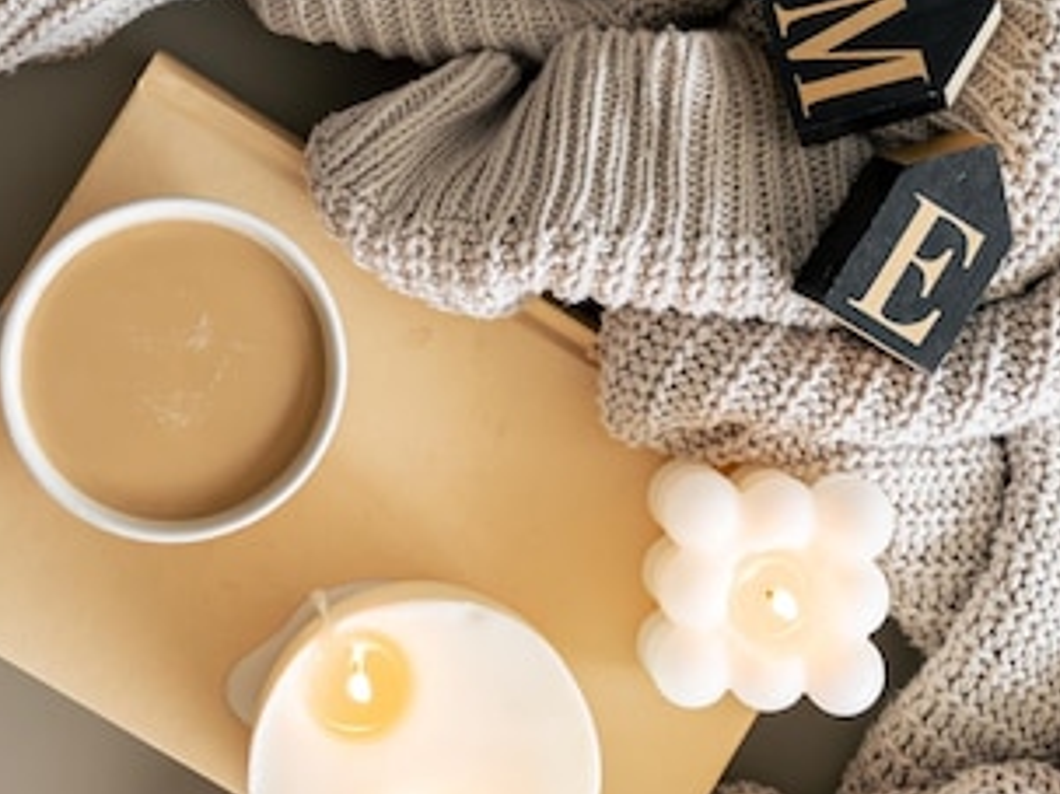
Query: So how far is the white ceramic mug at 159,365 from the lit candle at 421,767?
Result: 5 in
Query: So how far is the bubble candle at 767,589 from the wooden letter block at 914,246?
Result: 4 in
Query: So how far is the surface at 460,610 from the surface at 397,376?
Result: 3 in
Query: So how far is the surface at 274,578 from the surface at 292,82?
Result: 6 in
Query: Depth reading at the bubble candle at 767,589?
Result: 34 in
